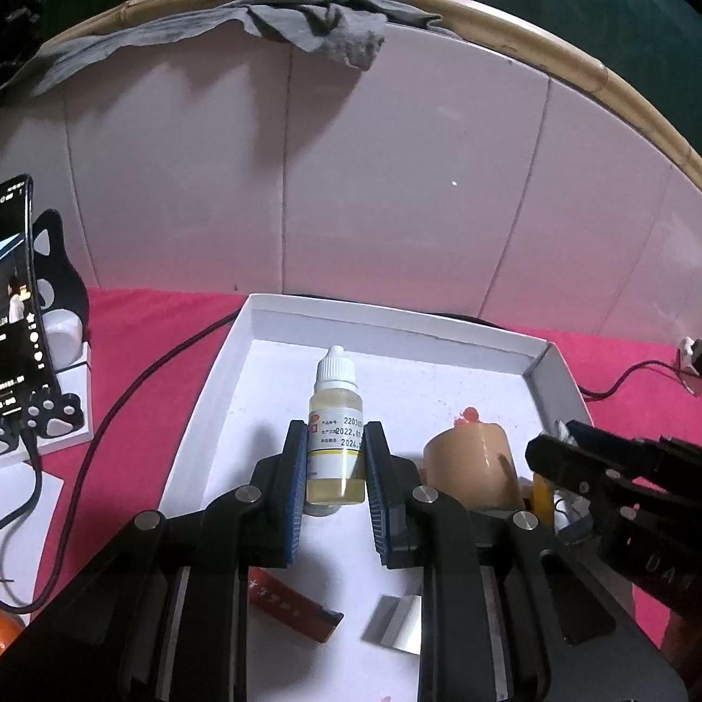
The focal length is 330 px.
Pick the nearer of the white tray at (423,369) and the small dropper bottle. the small dropper bottle
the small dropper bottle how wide 19 millimeters
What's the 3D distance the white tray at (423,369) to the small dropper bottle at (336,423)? 159 millimeters
